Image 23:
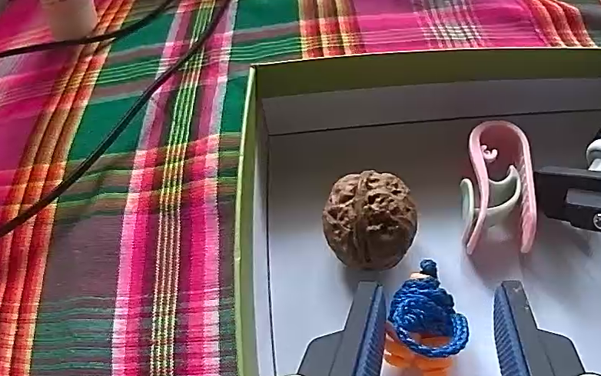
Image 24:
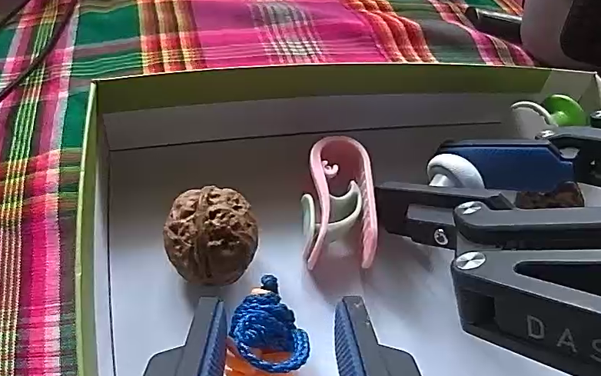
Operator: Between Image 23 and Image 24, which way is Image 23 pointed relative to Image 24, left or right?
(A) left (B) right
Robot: (A) left
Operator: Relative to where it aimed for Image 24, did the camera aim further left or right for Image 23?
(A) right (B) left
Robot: (B) left
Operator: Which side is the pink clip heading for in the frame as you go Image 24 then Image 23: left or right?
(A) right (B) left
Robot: (A) right
